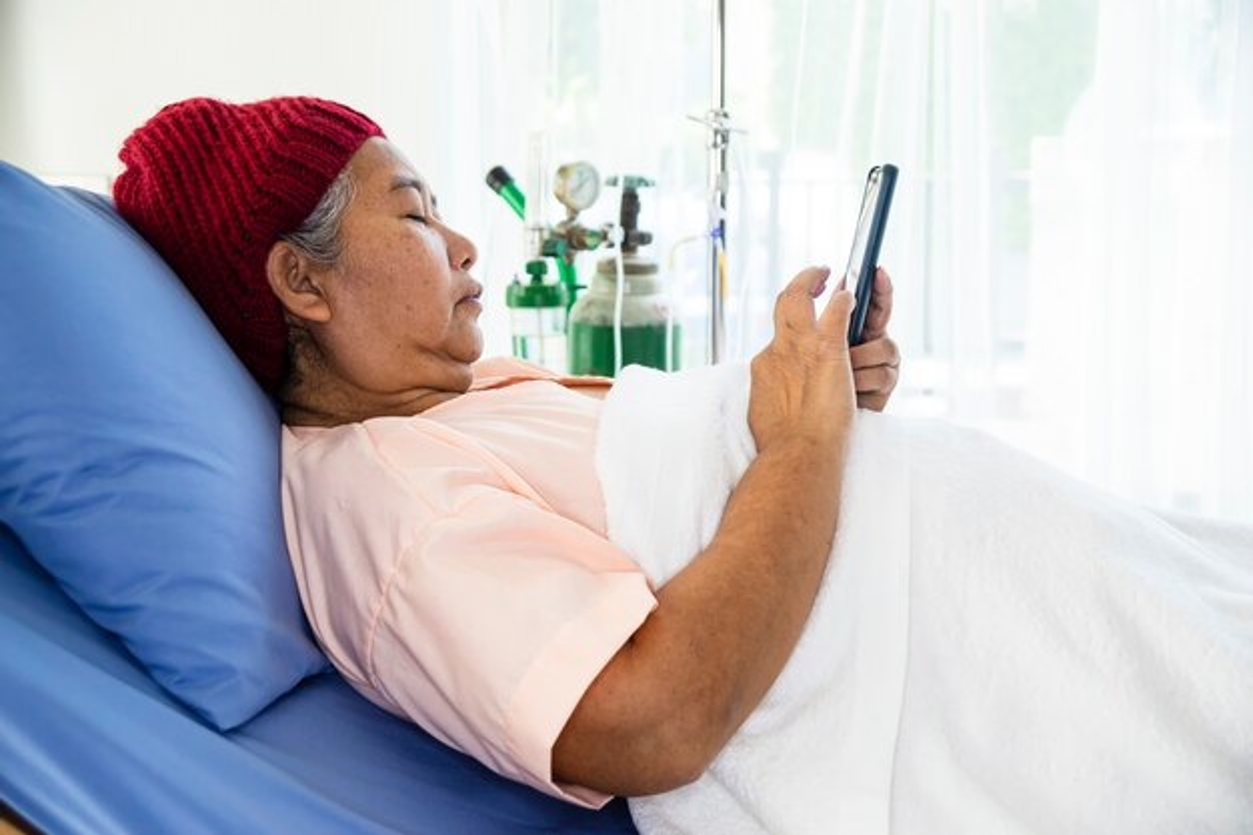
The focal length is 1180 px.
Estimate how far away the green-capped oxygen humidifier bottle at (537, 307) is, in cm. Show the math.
Edges: (539, 257), (539, 366)
Physical span: about 18.7 cm
Span in the image = 366 - 257 = 109 px
Distance from the camera = focal length * physical span / span in the image = 1180 * 18.7 / 109 = 202.4 cm
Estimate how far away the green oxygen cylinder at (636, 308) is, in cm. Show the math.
Edges: (611, 256), (611, 377)
Physical span: about 19.9 cm
Span in the image = 377 - 256 = 121 px
Distance from the camera = focal length * physical span / span in the image = 1180 * 19.9 / 121 = 194.1 cm
